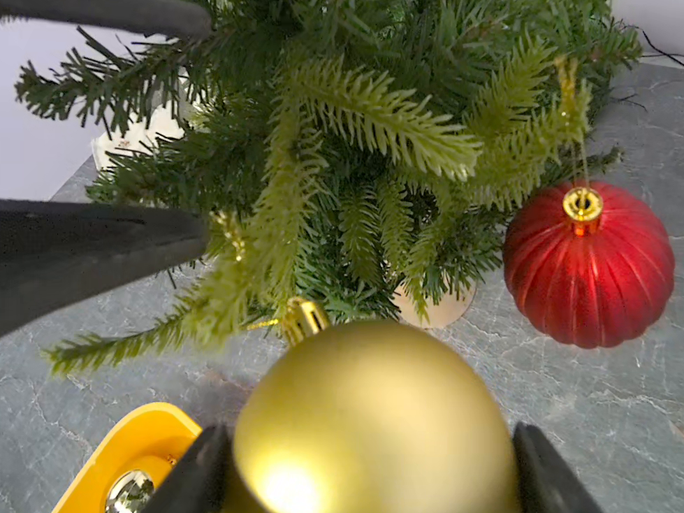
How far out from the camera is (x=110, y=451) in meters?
0.400

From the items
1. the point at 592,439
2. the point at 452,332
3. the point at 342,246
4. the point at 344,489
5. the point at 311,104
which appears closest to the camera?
the point at 344,489

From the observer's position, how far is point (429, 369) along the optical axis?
0.085 metres

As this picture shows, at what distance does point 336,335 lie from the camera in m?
0.091

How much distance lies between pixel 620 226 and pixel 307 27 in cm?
12.8

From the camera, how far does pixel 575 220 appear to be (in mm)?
143

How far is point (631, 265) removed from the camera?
14.5 centimetres

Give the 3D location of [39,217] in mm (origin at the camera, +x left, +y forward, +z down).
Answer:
(66, 106, -9)

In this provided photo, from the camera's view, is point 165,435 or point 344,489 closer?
point 344,489

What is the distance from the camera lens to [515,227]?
0.166m

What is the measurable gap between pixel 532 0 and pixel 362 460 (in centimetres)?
15.6

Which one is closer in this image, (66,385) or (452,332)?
(452,332)

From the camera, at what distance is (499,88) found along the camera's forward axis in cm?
17.5

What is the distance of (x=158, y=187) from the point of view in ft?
0.564

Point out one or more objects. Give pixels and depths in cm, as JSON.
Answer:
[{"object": "matte gold ornament", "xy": [369, 480], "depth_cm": 7.6}, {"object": "red ribbed ornament", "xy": [589, 267], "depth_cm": 14.7}]

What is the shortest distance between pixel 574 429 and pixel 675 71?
32.8 centimetres

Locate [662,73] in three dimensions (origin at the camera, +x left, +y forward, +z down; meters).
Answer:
(-0.310, 0.422, -0.165)

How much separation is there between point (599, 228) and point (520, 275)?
0.029m
